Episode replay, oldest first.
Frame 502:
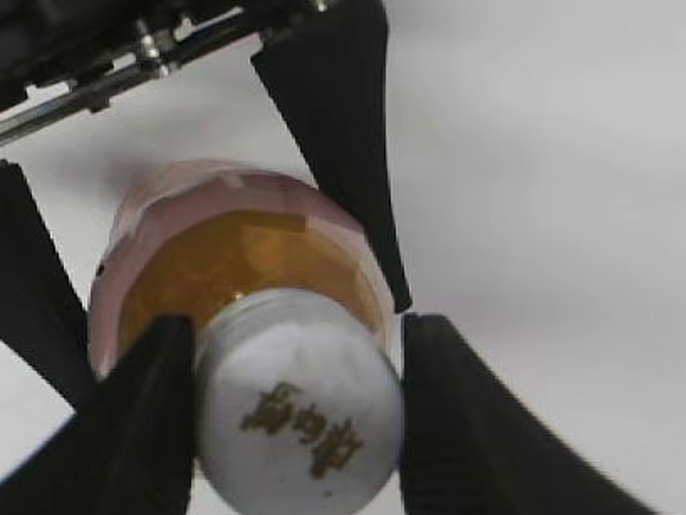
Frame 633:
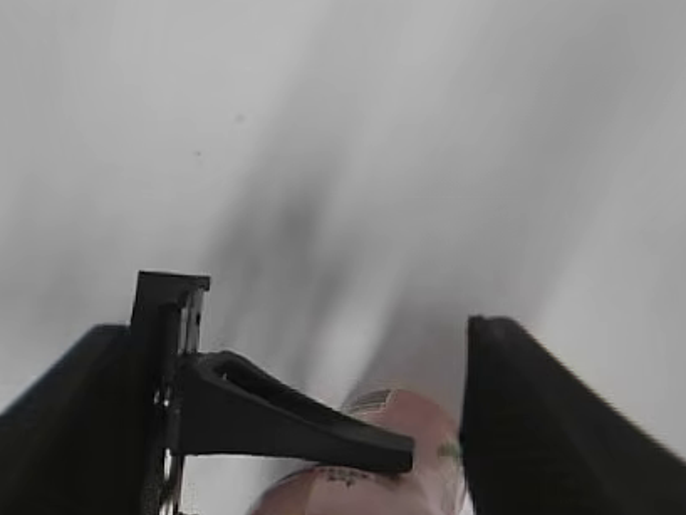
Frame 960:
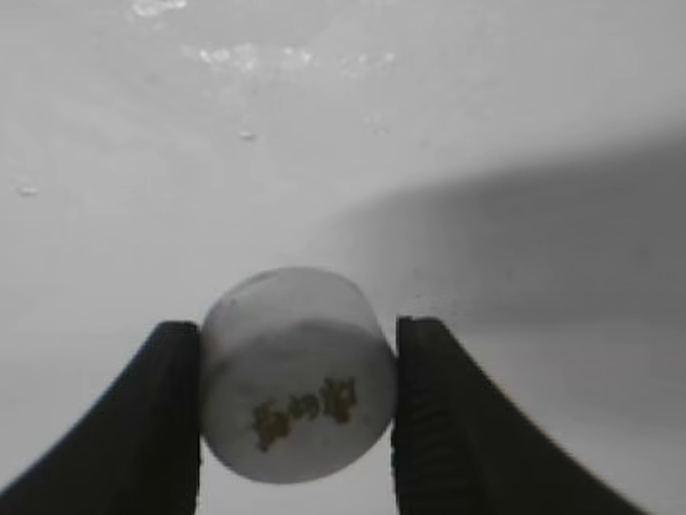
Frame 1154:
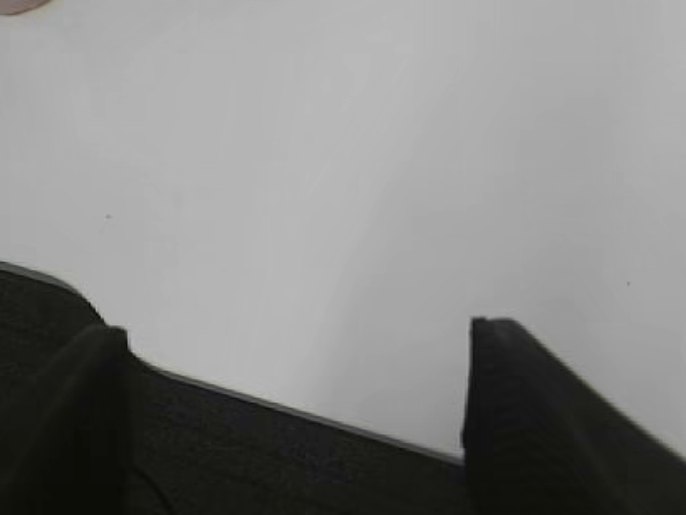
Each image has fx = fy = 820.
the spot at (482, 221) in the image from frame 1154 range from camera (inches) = 13.8
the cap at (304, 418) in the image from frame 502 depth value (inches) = 4.3
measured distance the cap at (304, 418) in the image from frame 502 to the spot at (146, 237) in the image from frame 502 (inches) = 2.4
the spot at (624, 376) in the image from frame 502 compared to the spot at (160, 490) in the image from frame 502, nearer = spot at (160, 490) in the image from frame 502
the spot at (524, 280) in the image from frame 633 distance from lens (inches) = 14.8
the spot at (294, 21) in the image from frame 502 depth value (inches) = 6.7
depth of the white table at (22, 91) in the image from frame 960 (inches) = 6.4
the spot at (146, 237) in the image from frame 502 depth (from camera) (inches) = 6.0
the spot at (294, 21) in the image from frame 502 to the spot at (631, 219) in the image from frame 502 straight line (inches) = 8.9
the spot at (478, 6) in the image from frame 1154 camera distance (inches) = 15.2
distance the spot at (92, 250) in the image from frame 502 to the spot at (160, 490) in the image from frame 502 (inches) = 9.1
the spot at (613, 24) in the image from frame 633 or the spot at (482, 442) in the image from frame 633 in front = spot at (482, 442) in the image from frame 633
